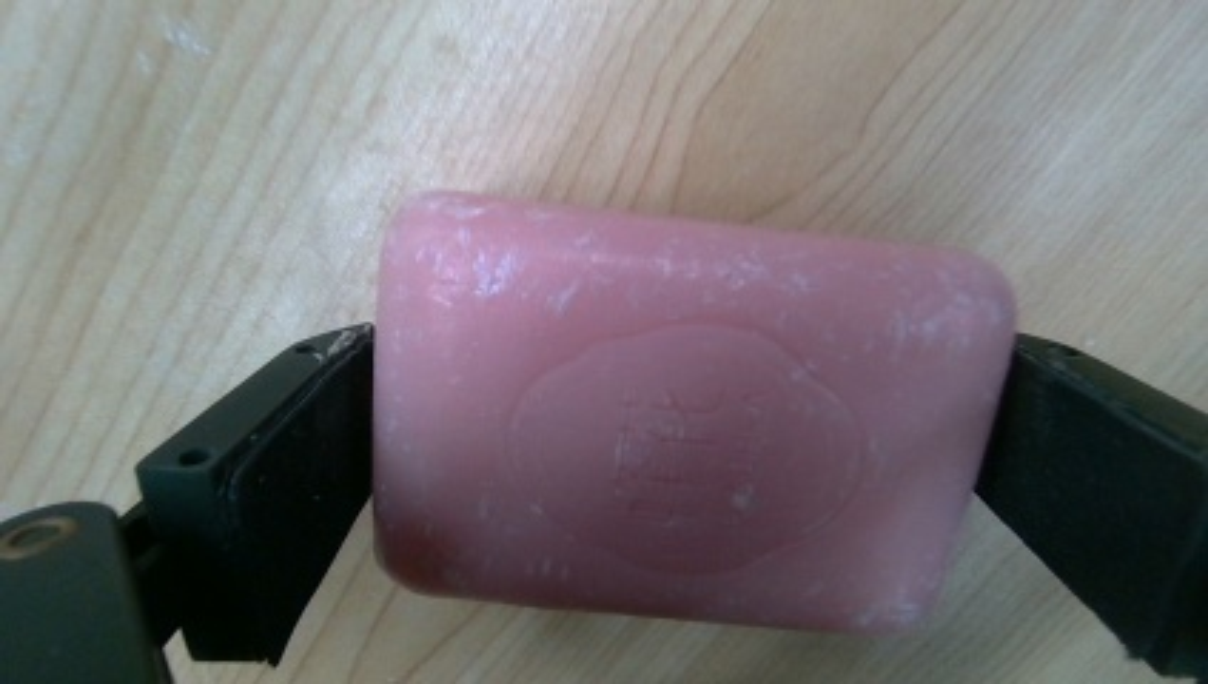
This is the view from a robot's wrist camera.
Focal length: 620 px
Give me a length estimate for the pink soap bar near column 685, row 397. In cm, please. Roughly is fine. 7 cm
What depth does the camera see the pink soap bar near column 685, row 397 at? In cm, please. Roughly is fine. 7 cm
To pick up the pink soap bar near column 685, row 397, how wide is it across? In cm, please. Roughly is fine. 5 cm
